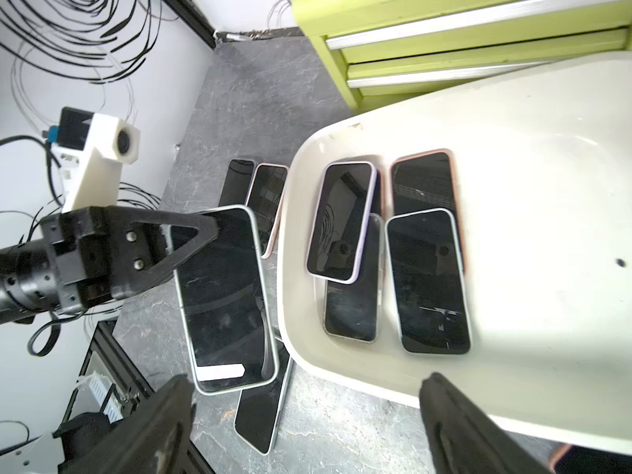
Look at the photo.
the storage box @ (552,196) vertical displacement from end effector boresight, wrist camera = Up: 1 millimetre
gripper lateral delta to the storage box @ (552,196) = Right: 247 millimetres
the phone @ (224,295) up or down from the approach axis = Down
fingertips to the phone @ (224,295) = 162 millimetres
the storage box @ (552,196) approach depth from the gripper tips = 199 millimetres
